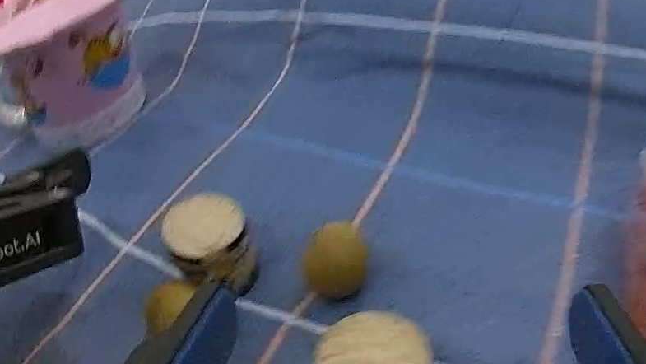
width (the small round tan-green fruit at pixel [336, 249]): 2.4 cm.
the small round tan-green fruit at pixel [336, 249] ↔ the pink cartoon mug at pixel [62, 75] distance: 20.5 cm.
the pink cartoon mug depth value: 24.7 cm.
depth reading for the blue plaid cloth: 25.7 cm.
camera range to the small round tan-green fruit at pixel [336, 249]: 17.7 cm.
